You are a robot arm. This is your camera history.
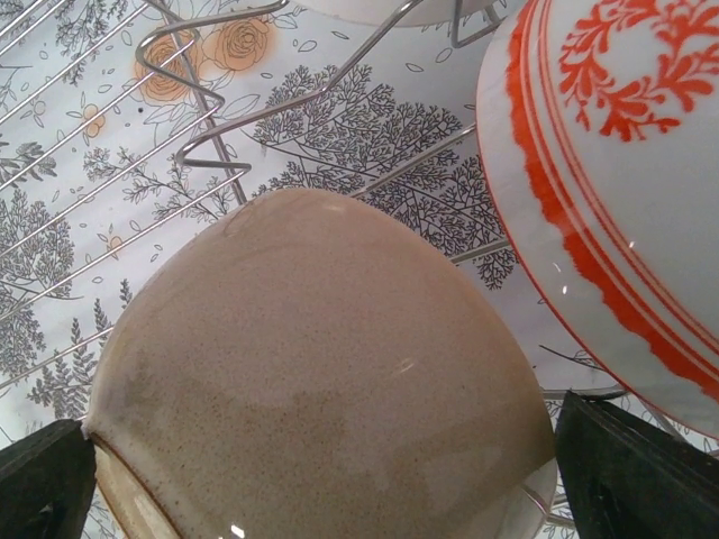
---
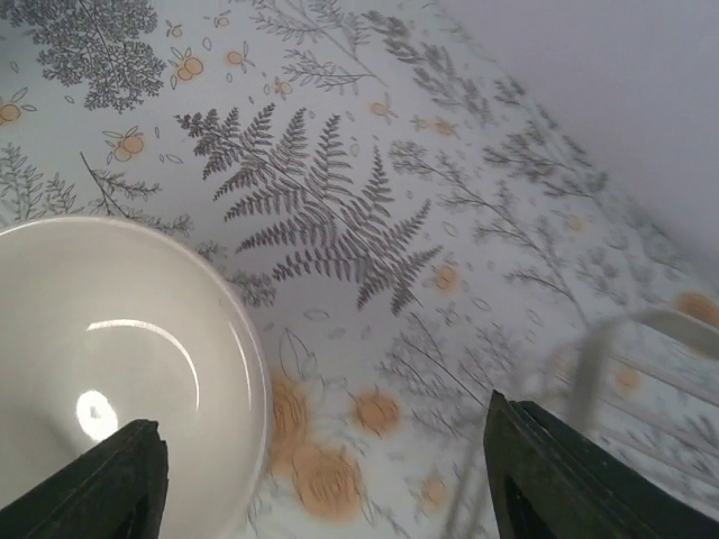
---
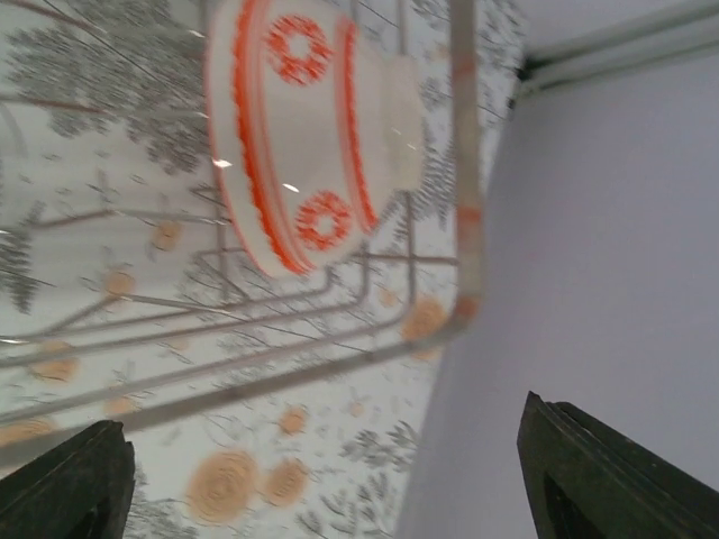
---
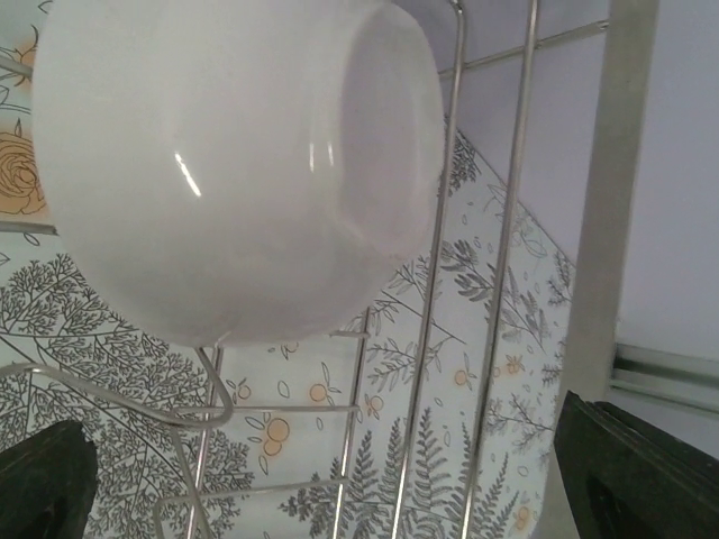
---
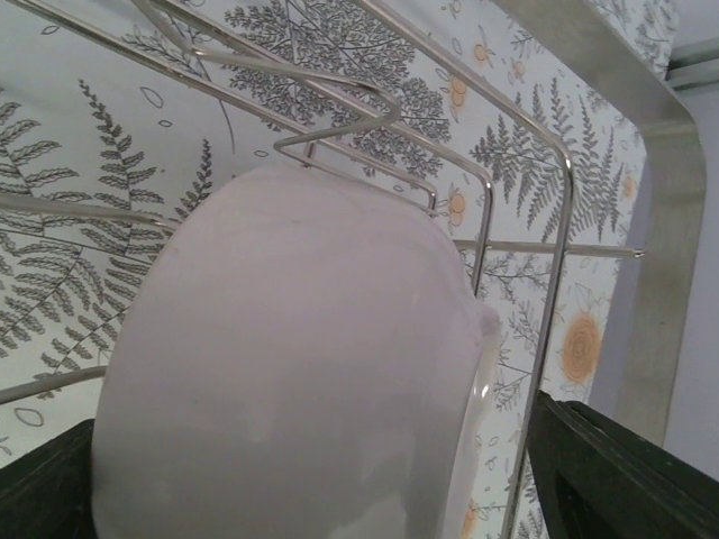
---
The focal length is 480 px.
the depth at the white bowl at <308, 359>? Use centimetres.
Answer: 7.9 centimetres.
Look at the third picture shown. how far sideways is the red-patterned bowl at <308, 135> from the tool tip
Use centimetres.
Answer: Left by 0.6 centimetres.
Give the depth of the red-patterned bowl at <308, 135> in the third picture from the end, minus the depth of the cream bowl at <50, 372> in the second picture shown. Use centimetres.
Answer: -3.6 centimetres.
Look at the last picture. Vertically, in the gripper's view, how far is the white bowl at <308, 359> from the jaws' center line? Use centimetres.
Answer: Up by 2.5 centimetres.
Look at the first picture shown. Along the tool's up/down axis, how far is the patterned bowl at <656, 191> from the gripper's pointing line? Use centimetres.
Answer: Up by 5.2 centimetres.
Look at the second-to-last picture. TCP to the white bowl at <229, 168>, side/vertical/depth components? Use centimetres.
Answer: Left by 1.8 centimetres, up by 5.1 centimetres and forward by 1.5 centimetres.
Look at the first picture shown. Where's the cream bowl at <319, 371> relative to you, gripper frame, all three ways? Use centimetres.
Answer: Left by 0.1 centimetres, up by 1.9 centimetres and back by 0.1 centimetres.
